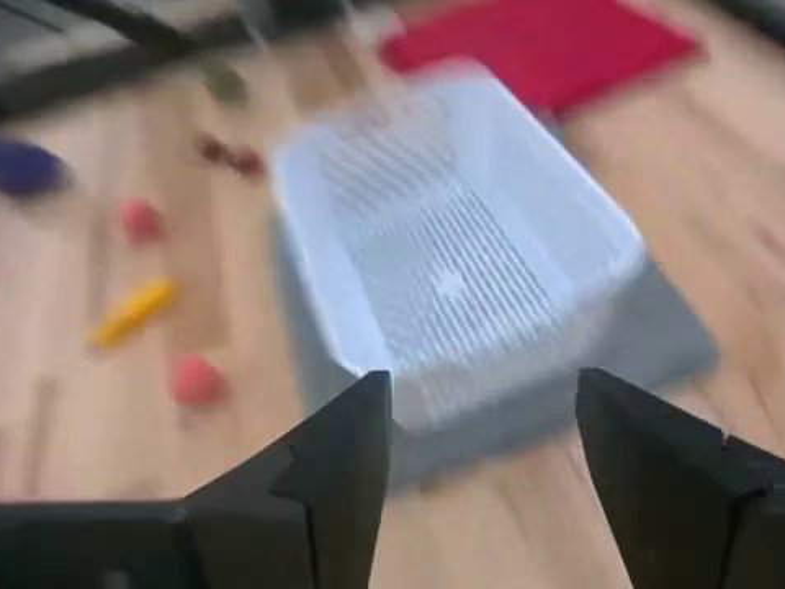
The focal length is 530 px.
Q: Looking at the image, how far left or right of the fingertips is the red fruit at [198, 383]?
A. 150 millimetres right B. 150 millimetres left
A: B
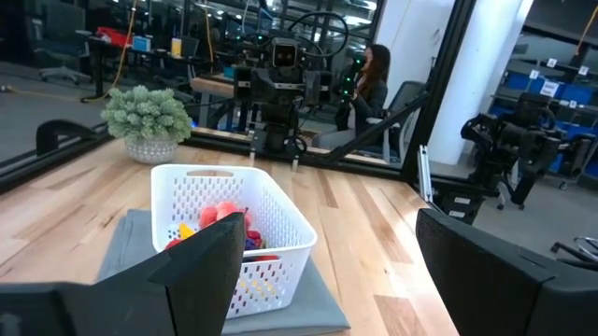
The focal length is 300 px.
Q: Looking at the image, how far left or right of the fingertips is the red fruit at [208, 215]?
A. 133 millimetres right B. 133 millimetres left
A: B
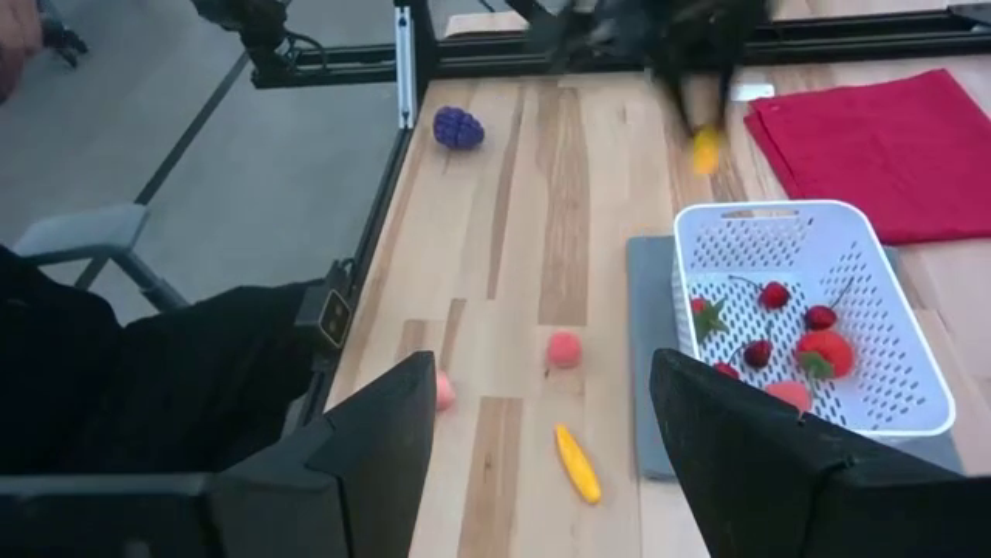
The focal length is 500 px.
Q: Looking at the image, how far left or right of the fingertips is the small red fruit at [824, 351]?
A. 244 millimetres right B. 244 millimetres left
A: A
